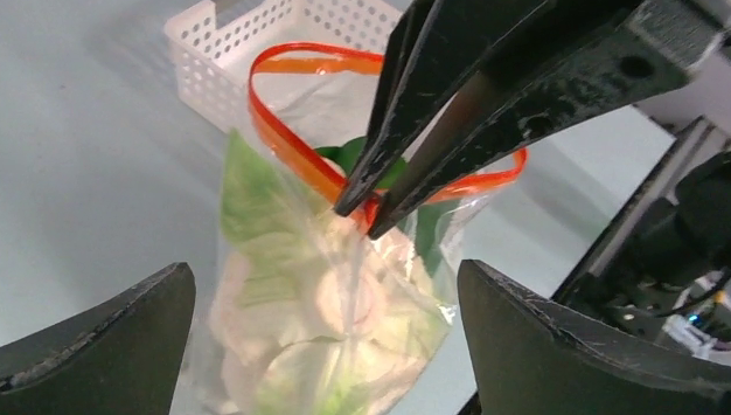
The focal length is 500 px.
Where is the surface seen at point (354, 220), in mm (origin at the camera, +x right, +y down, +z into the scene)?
(-5, 5, 204)

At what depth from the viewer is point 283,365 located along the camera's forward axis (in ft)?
0.669

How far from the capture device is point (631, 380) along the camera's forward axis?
68mm

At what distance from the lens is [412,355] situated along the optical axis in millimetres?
228

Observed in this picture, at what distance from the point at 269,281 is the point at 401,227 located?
6.3 centimetres

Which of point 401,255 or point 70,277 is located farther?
point 70,277

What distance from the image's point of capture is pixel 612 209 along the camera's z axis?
1.904ft

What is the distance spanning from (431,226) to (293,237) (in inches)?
2.65

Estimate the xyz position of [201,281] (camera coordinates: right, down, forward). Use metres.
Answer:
(-0.131, 0.058, 0.390)

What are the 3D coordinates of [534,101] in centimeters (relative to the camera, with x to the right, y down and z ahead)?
(4.5, -2.9, 14.0)

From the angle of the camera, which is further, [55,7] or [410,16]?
[55,7]

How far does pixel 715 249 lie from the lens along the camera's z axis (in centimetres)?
44.6

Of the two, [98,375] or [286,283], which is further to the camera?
[286,283]

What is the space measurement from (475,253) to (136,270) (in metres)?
0.305

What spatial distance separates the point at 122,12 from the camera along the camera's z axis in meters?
0.527

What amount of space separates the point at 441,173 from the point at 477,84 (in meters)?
0.031

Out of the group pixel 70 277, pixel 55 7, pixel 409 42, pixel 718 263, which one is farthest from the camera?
pixel 55 7

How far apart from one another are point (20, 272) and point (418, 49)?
1.162 feet

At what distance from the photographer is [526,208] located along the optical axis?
21.38 inches

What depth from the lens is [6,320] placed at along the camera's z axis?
0.332 m

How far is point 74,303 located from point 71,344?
0.320 m

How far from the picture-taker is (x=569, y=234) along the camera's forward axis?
54.0cm

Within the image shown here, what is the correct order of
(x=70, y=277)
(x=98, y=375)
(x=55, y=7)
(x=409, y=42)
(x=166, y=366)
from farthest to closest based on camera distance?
(x=55, y=7) > (x=70, y=277) > (x=409, y=42) > (x=166, y=366) > (x=98, y=375)
